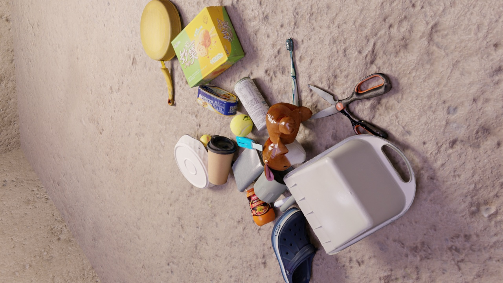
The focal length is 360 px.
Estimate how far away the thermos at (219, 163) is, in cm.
113.1
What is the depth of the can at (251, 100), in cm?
98.8
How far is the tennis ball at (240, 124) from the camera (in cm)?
104.2
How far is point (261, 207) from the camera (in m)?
1.06
